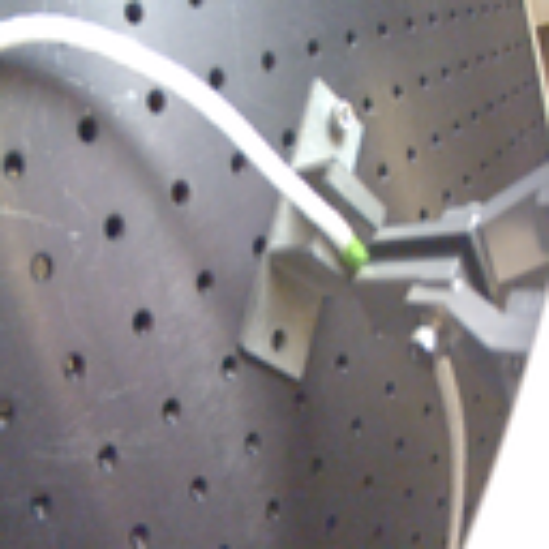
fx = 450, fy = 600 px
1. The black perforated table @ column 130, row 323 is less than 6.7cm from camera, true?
no
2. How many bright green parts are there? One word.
One
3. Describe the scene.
A dark metal surface with rows of small holes fills most of the view, with a pale metal bracket on it. A thick white cable with a green end curves in from the left toward grey gripper-like jaws on the right. A thinner beige cable hangs below them, and a plain white area covers the lower right corner.
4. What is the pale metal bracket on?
The bracket is on a dark surface full of small round holes.
